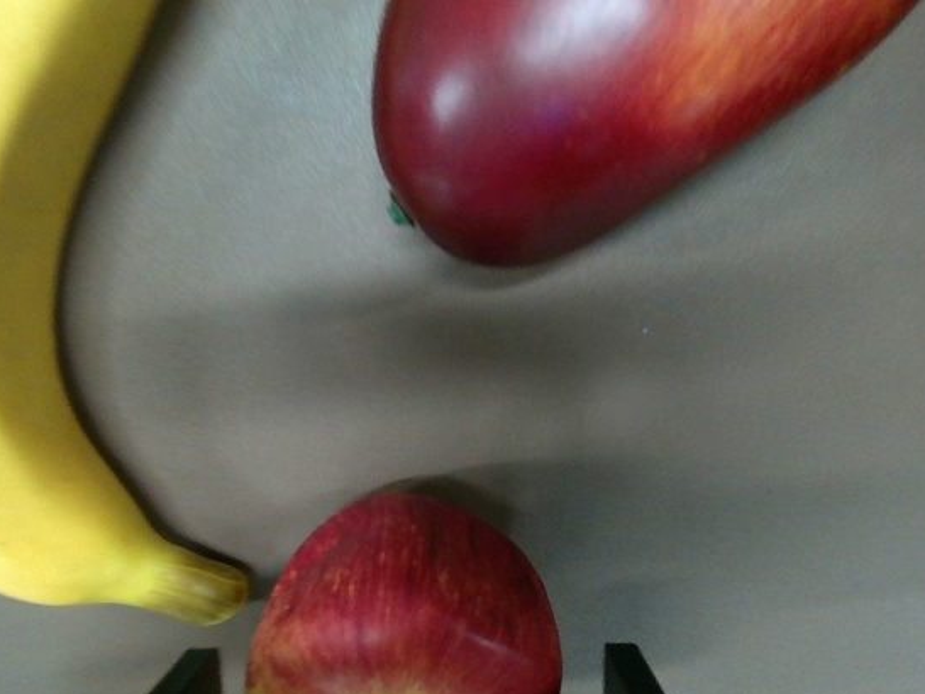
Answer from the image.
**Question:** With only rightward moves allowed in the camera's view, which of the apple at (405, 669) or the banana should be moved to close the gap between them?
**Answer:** the banana

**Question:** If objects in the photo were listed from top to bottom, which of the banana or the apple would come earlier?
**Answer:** the banana

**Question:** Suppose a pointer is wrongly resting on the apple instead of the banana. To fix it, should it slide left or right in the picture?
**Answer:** left

